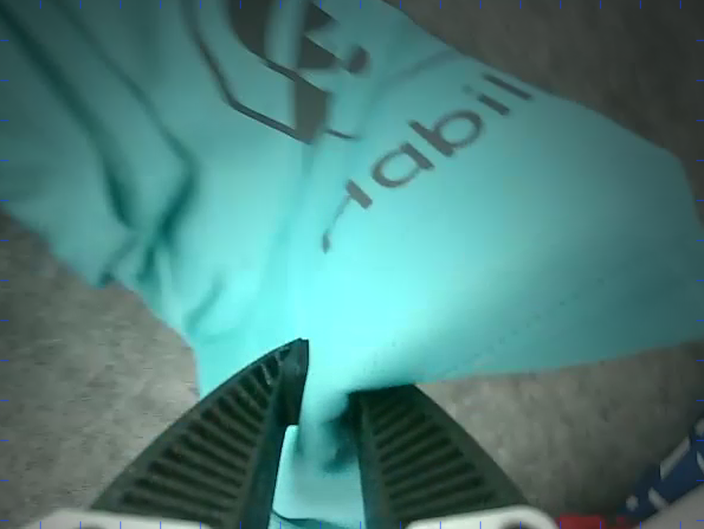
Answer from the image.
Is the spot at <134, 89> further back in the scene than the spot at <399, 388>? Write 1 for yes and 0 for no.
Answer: 1
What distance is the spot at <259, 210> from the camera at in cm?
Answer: 21.1 cm
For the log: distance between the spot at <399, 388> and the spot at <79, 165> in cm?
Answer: 16.1 cm
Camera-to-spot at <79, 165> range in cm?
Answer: 20.8 cm
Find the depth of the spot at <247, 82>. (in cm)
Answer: 20.8 cm
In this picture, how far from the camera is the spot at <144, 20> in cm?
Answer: 20.6 cm
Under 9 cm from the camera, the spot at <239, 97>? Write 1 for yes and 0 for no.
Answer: 0
